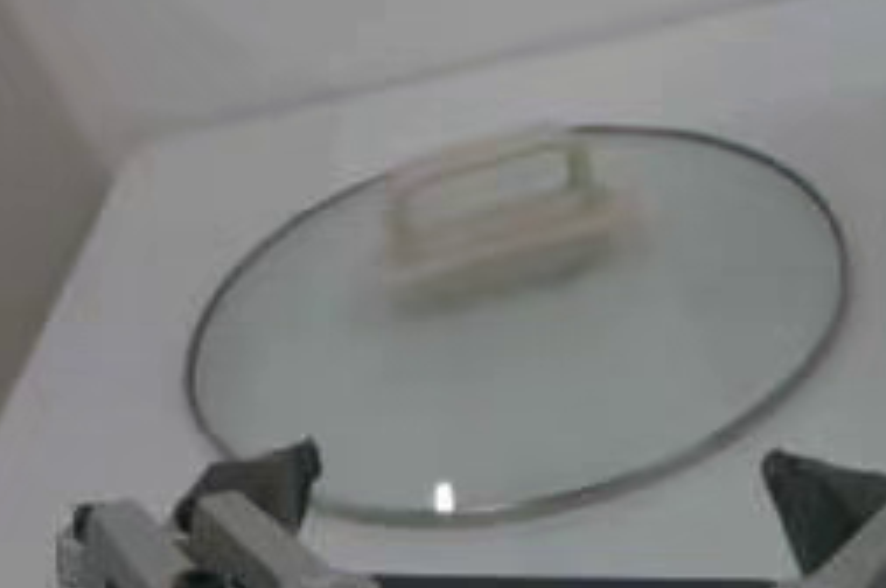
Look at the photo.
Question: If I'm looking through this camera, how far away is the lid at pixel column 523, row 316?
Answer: Roughly 473 millimeters

